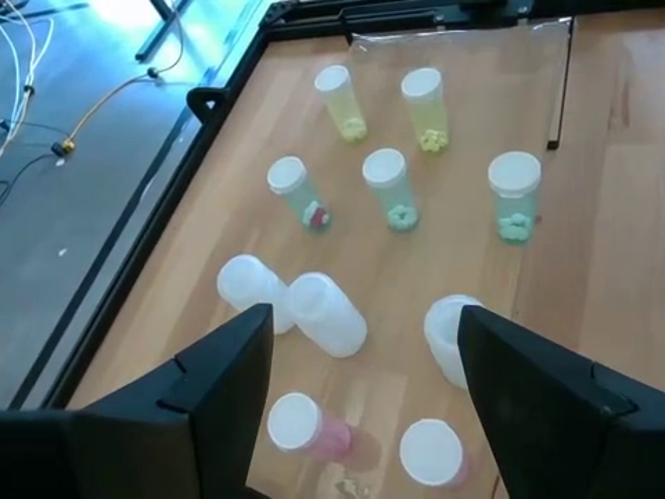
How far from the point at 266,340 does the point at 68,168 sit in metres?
2.800

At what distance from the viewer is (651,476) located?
0.051 meters

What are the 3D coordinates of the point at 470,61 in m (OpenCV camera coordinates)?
(0.117, -0.159, 0.382)

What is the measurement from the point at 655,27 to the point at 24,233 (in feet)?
8.657

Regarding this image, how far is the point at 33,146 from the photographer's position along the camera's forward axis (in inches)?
106.66

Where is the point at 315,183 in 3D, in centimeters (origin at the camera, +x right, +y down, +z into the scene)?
(-1.5, -5.4, 37.2)

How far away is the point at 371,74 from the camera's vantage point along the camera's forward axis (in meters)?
0.418

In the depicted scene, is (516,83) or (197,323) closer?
(516,83)

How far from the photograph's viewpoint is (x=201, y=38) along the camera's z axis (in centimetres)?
268.8

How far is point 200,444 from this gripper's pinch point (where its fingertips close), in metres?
0.055

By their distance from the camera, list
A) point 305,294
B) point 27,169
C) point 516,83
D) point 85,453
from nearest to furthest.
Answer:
point 85,453
point 305,294
point 516,83
point 27,169

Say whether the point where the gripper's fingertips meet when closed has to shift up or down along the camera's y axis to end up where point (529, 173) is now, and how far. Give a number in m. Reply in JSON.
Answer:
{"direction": "up", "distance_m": 0.060}

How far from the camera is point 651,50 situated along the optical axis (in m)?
0.502

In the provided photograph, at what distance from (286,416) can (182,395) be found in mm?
166

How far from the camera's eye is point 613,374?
7.0cm

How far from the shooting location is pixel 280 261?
34.4 cm

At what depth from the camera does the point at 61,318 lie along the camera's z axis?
185.5cm

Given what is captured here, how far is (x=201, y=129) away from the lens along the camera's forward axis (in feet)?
2.256

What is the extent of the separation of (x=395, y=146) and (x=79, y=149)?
8.715 ft

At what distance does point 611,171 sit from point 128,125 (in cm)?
253.5

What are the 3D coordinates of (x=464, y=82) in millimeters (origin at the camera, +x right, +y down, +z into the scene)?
(109, -138, 373)

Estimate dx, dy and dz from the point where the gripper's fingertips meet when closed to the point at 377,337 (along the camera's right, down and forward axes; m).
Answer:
(0.020, 0.036, 0.178)

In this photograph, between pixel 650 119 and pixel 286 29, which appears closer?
pixel 650 119

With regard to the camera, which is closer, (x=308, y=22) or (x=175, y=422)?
(x=175, y=422)

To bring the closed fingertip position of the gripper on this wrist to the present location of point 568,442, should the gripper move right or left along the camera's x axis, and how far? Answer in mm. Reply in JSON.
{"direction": "right", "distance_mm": 26}

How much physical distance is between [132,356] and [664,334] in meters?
0.539

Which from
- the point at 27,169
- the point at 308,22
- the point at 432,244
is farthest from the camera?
the point at 27,169
